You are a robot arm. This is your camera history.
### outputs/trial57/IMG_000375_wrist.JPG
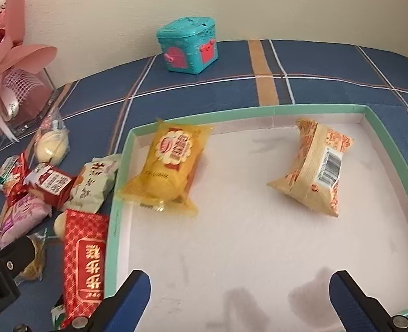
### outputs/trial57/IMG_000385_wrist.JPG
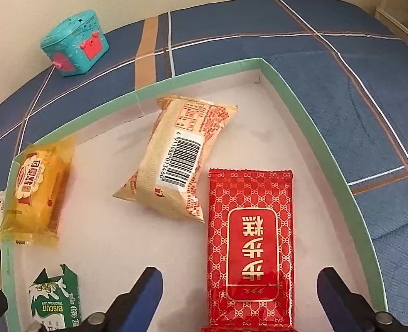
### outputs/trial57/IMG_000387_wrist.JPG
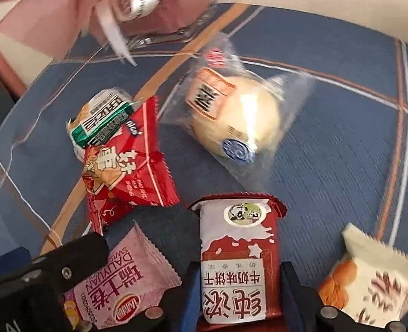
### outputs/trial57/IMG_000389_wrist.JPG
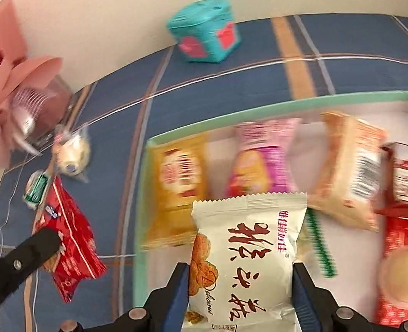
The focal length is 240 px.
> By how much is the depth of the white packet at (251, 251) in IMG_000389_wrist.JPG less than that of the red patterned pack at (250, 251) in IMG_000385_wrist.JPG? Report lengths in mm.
33mm
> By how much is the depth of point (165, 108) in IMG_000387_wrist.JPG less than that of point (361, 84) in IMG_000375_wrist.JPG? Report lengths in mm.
101mm
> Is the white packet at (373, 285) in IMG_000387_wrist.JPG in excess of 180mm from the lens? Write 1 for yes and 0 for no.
0
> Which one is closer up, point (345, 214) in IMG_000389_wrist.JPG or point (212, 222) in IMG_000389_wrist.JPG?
point (212, 222) in IMG_000389_wrist.JPG
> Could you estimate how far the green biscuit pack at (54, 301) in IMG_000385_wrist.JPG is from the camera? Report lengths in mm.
127mm
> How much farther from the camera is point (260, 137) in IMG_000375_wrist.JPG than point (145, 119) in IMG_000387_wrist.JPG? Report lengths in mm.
120mm
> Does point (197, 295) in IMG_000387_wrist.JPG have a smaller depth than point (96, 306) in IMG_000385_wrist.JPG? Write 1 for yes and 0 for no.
1
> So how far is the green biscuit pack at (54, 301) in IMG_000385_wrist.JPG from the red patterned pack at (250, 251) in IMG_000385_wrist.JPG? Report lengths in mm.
149mm
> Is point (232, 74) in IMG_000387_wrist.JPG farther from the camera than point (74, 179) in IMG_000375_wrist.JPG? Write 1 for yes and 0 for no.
0
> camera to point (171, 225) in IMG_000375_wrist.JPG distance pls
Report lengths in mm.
220mm
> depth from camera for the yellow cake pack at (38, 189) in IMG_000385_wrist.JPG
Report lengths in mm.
164mm
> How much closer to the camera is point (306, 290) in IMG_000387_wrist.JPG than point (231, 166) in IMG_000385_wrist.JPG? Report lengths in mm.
103mm
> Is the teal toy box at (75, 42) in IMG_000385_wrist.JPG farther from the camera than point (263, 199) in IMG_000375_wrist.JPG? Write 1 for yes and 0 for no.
1
